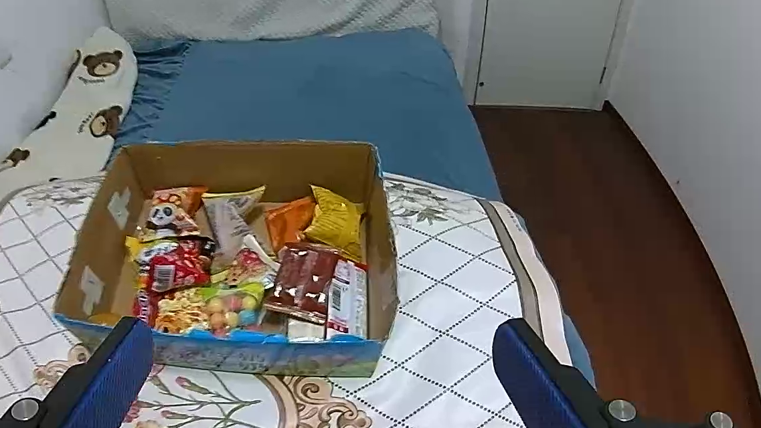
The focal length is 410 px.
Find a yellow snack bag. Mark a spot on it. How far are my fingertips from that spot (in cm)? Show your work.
Where the fingertips would meet: at (323, 315), depth ~ 12.9 cm
Yellow snack bag: at (337, 217), depth ~ 47.6 cm
Ahead = object depth - fingertip depth = 47.6 - 12.9 = 34.7 cm
Right of the fingertips ~ 1.9 cm
Down from the fingertips ~ -1.8 cm
Straight-line distance = sqrt(ahead**2 + right**2 + down**2) = sqrt(34.7**2 + 1.9**2 + (-1.8)**2) = 34.8 cm
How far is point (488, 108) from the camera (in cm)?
199.1
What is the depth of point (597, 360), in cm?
106.3
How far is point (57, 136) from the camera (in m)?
1.17
